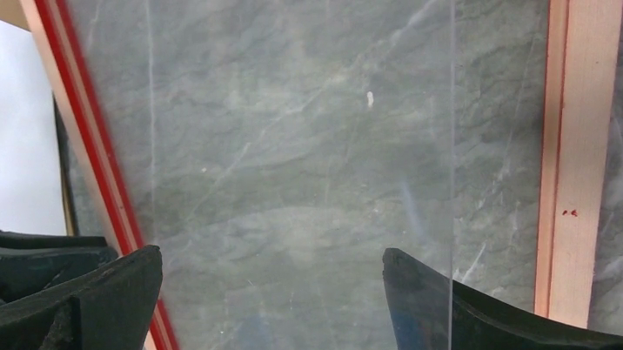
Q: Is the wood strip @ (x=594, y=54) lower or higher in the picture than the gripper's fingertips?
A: higher
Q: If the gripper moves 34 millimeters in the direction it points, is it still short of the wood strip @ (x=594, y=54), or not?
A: yes
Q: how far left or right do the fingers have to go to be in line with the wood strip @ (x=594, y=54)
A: 127 millimeters to the right
